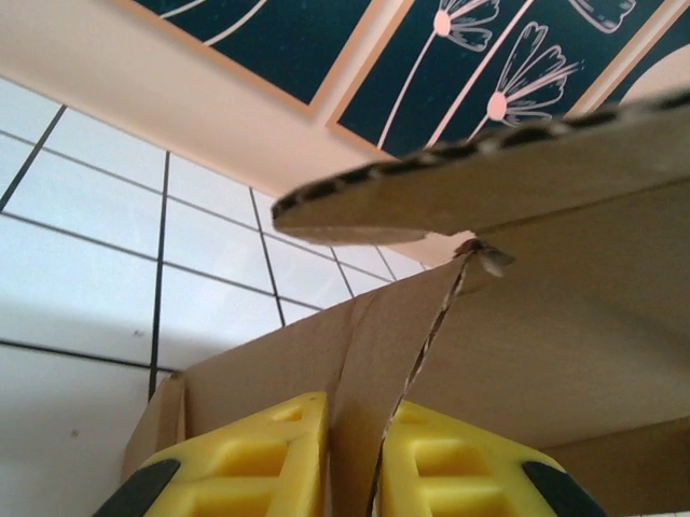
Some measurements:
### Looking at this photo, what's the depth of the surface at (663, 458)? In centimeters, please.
~24.5 centimeters.

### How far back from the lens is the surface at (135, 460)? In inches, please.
~7.1 inches.

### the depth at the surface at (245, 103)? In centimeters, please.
~49.3 centimeters.

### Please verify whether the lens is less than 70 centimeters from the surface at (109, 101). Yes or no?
Yes.

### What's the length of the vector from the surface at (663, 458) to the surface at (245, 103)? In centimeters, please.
~48.9 centimeters.

